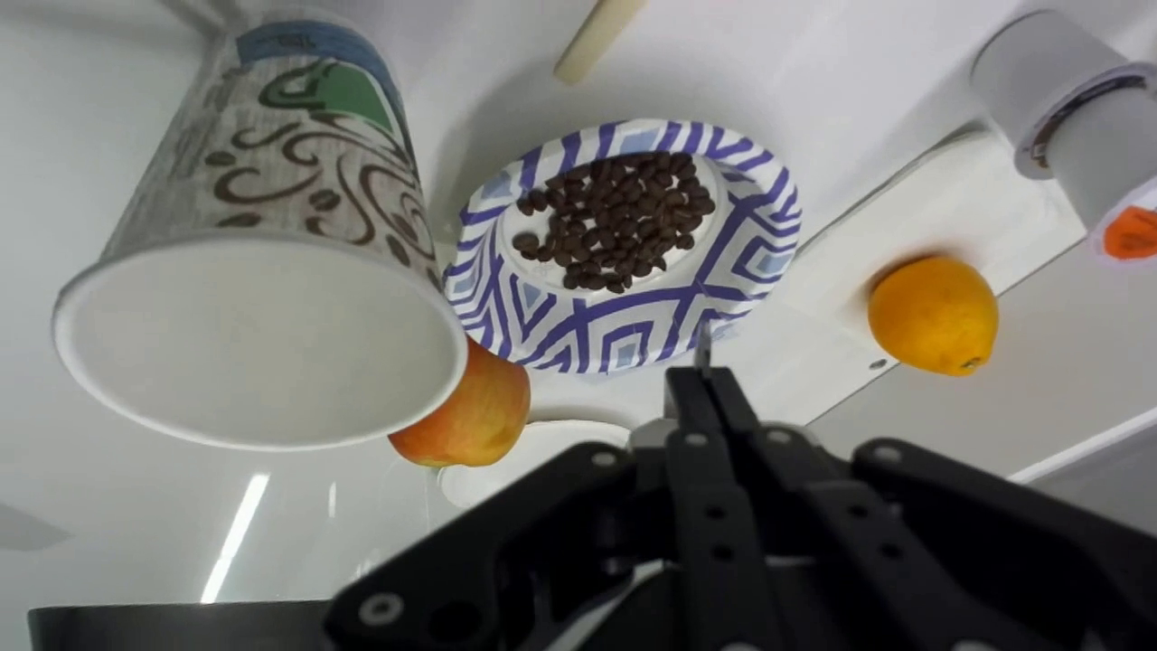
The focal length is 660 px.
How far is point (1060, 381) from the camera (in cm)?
36.9
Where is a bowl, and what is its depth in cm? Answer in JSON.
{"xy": [568, 331], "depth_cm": 31.7}
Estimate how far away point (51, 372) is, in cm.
32.0
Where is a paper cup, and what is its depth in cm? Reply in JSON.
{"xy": [258, 331], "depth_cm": 18.4}
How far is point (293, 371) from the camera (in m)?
0.188
